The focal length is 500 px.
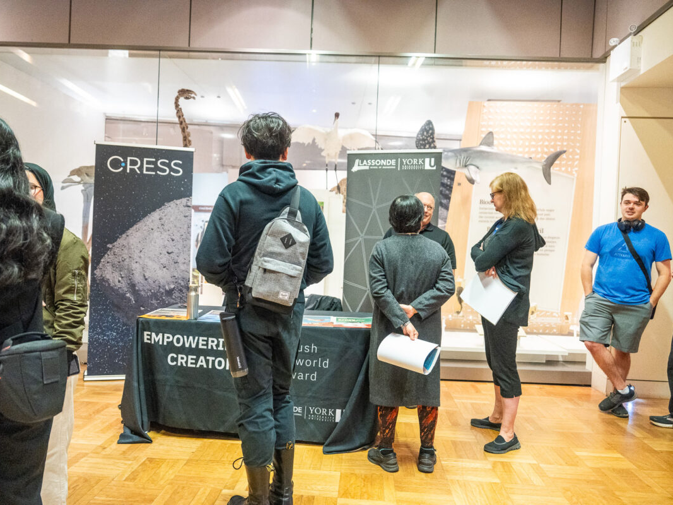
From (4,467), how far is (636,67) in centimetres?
444

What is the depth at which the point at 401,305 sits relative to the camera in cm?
240

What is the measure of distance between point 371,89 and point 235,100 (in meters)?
1.24

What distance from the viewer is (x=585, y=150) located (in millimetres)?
4475

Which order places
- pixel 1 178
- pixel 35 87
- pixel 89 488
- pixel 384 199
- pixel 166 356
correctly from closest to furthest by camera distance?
pixel 1 178 < pixel 89 488 < pixel 166 356 < pixel 384 199 < pixel 35 87

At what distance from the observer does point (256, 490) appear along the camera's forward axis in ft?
5.97

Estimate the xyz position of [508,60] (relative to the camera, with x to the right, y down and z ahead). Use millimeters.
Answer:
(1546, -1721, 4497)

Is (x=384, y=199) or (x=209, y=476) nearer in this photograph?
(x=209, y=476)

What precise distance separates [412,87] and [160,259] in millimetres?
2660

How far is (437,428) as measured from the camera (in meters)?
3.13

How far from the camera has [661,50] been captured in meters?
3.55

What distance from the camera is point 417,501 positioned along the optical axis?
7.18 ft

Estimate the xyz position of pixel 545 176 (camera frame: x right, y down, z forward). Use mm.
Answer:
(1871, -680, 4482)

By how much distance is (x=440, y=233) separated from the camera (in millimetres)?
3323

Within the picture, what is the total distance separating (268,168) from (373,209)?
6.52ft

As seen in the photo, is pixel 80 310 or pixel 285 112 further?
pixel 285 112

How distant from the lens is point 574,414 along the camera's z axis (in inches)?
139

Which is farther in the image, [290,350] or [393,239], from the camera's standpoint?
[393,239]

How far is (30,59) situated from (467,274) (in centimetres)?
446

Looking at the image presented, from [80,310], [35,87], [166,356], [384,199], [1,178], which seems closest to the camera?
[1,178]

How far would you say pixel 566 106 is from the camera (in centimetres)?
450

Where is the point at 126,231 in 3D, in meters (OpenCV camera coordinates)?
(-1.64, -0.16, 3.83)

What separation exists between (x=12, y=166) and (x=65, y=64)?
13.7 feet
